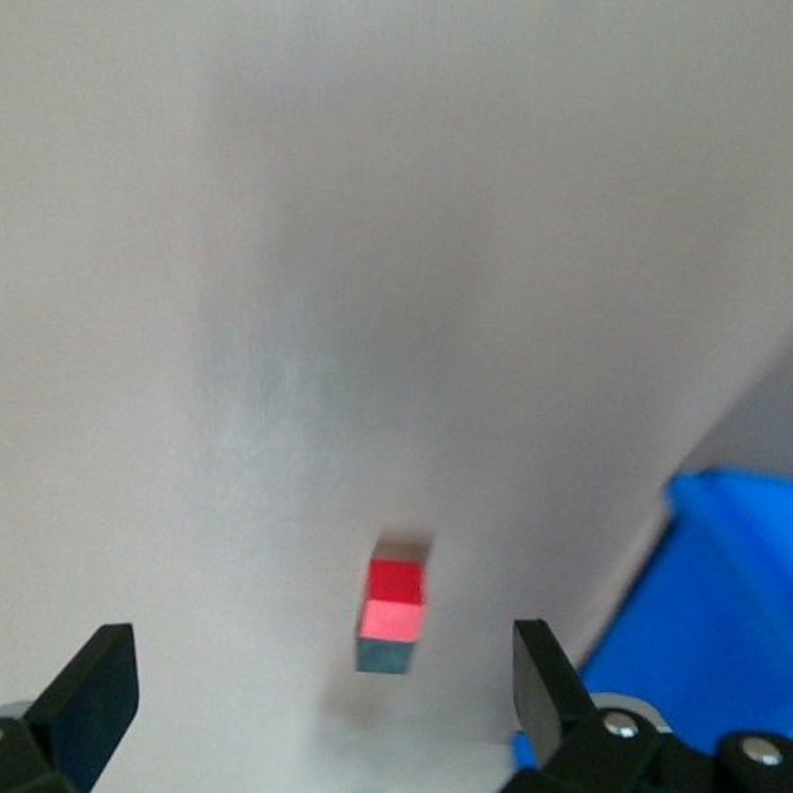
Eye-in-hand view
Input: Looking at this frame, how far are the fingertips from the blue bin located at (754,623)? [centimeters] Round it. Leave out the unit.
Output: 27
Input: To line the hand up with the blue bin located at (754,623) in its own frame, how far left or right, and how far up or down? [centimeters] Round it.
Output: right: 21 and down: 7
